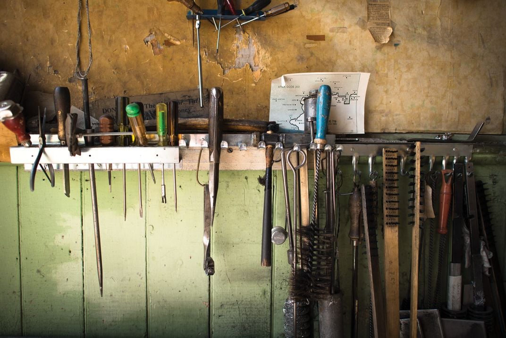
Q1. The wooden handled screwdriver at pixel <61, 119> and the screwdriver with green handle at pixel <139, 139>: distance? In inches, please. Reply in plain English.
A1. Between the wooden handled screwdriver at pixel <61, 119> and the screwdriver with green handle at pixel <139, 139>, the distance is 6.1 inches.

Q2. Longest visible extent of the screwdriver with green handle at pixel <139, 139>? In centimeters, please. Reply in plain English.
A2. The longest side of the screwdriver with green handle at pixel <139, 139> is approximately 22.6 centimeters.

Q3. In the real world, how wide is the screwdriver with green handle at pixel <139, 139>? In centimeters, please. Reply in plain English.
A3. The screwdriver with green handle at pixel <139, 139> is approximately 2.4 centimeters in width.

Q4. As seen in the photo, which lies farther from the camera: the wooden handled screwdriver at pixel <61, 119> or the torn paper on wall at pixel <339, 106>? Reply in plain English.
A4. As for the wooden handled screwdriver at pixel <61, 119> and the torn paper on wall at pixel <339, 106>, the farther away is the torn paper on wall.

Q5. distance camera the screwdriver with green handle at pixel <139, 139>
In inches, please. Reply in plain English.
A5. The distance from the camera to the screwdriver with green handle at pixel <139, 139> is 35.9 inches.

